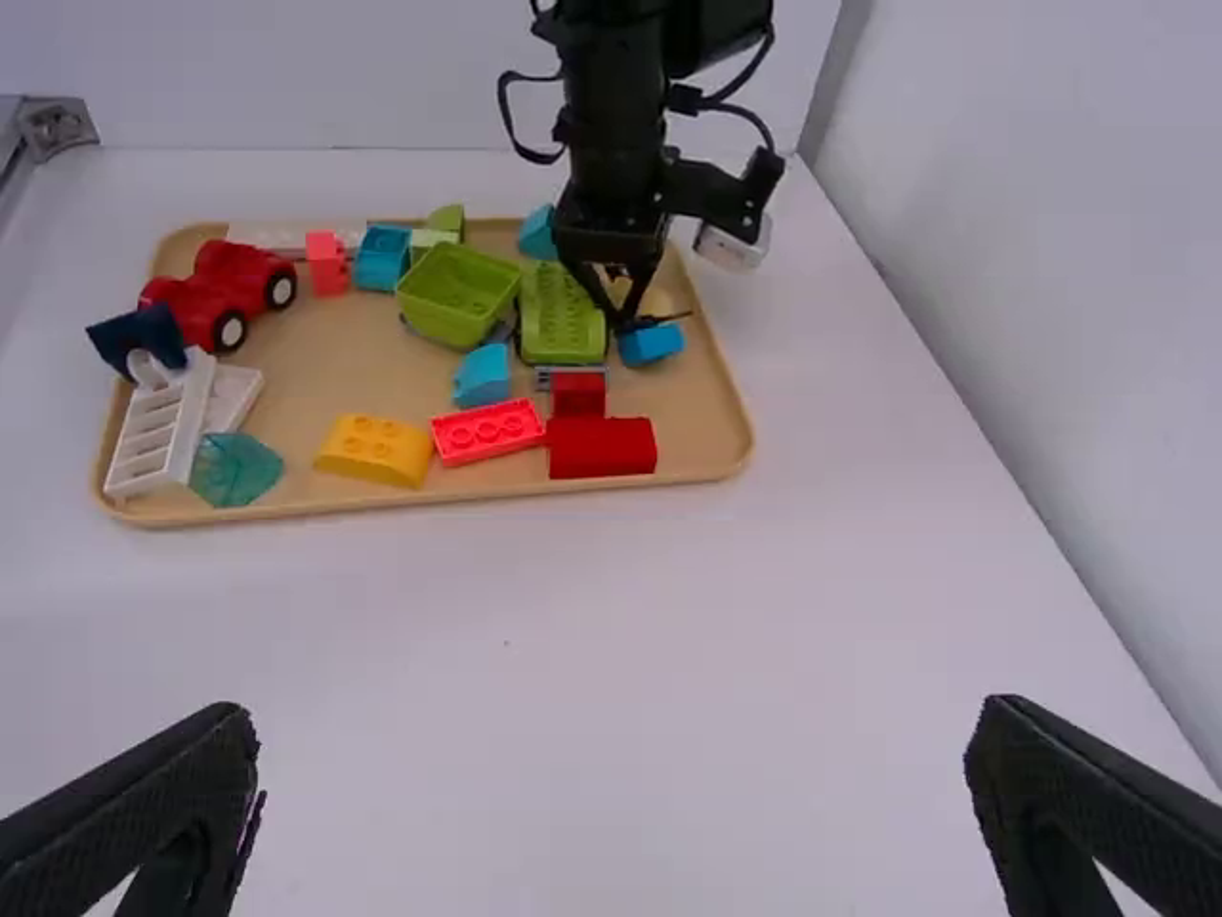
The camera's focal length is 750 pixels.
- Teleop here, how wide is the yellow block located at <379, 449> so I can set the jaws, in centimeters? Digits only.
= 3.6
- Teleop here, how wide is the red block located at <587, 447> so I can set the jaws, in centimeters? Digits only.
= 3.6
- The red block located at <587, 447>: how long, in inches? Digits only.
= 2.5
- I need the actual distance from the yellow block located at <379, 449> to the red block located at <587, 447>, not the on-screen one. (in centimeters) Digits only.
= 11.8
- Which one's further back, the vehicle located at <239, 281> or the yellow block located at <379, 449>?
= vehicle
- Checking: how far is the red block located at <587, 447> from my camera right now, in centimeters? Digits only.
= 44.1
